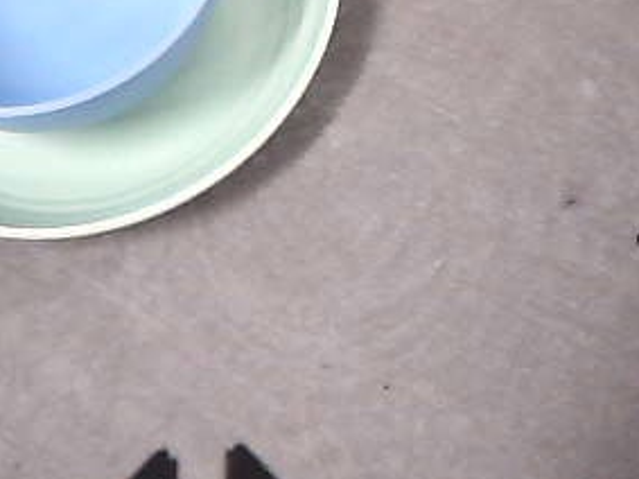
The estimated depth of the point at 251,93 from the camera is 0.36m.
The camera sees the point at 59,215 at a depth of 0.34m.
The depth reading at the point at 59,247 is 0.35m.
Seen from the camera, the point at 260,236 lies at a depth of 0.35m.
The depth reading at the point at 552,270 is 0.35m.
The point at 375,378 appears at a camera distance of 0.34m.
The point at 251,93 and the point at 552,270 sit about 0.12m from each other.
